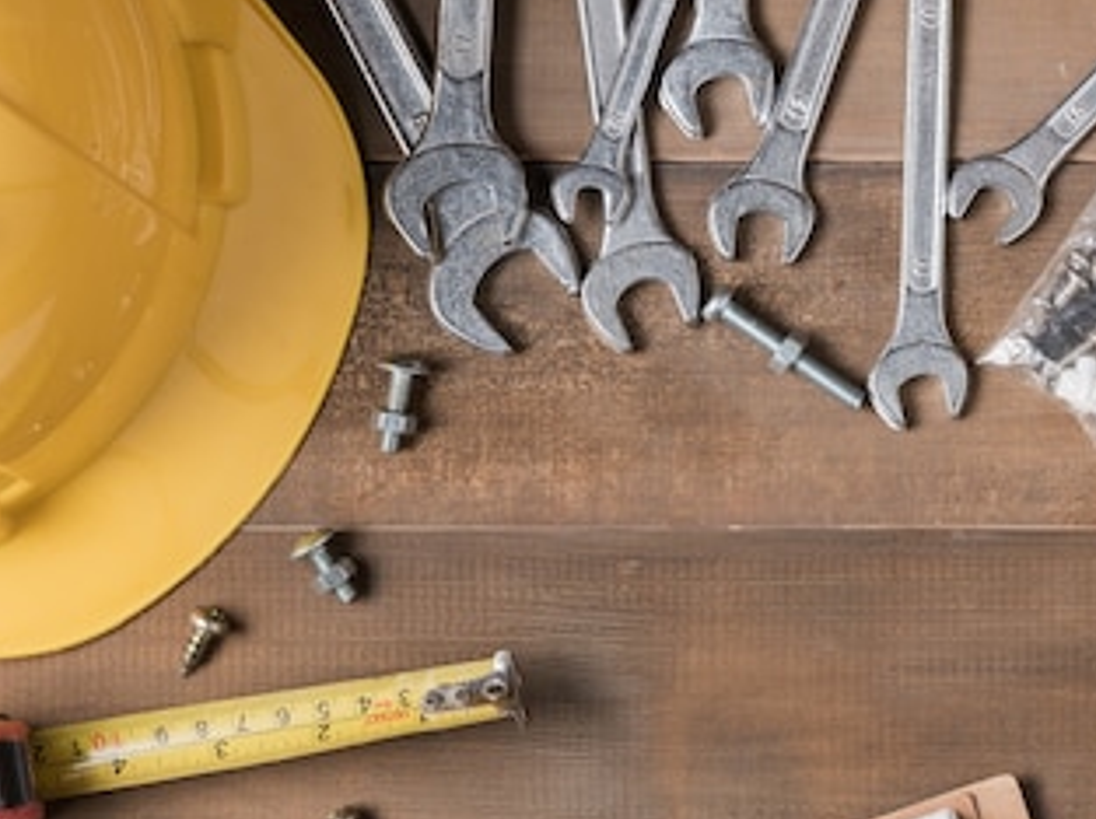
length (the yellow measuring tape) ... 120 mm
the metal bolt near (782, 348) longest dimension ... 45 mm
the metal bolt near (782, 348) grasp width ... 10 mm
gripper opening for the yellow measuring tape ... 16 mm
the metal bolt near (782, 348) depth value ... 763 mm
